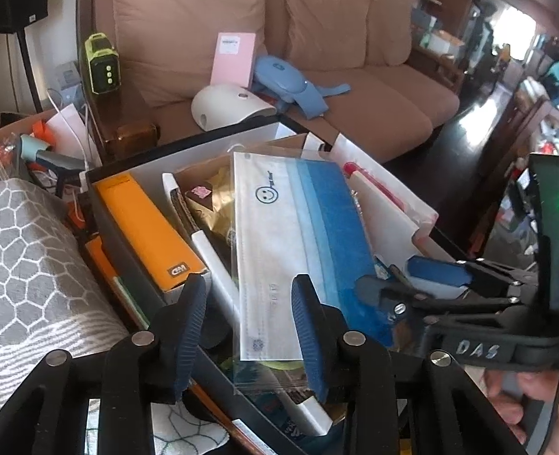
(1) I wonder if the orange carton near (150, 230) is further away from the camera than pixel (236, 406).
Solution: yes
(2) Can you tell how much farther the camera is from pixel (212, 27) than from pixel (87, 360) (centimetres)? Round it. Leave out the unit.
Solution: 66
(3) Is the camera more than 64 cm away from the brown sofa near (298, 43)?
Solution: yes
(4) Determine whether pixel (297, 397) or the black-rimmed box near (90, 192) is closer to the camera.
Solution: pixel (297, 397)
